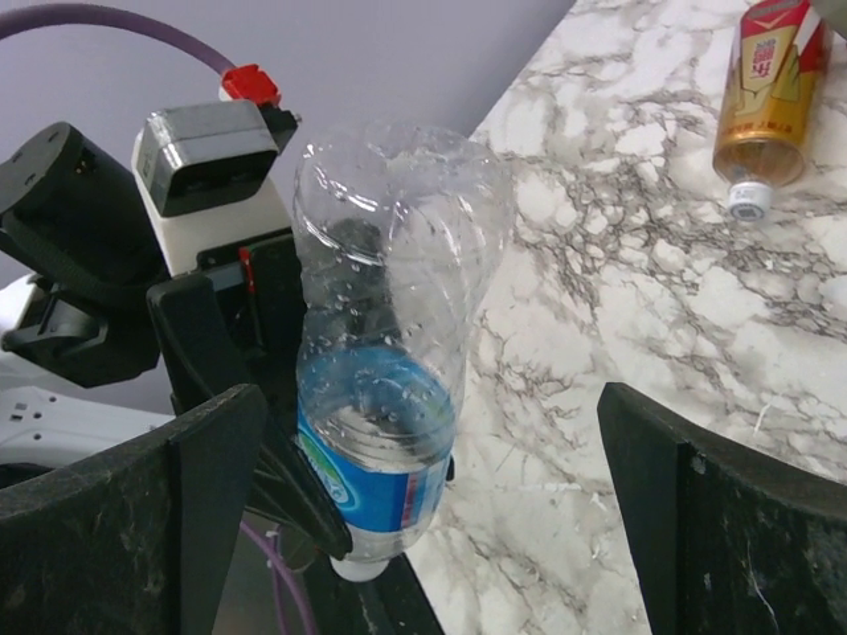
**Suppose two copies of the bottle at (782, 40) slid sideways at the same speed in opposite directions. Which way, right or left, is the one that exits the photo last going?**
left

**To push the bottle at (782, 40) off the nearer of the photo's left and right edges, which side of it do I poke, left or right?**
left

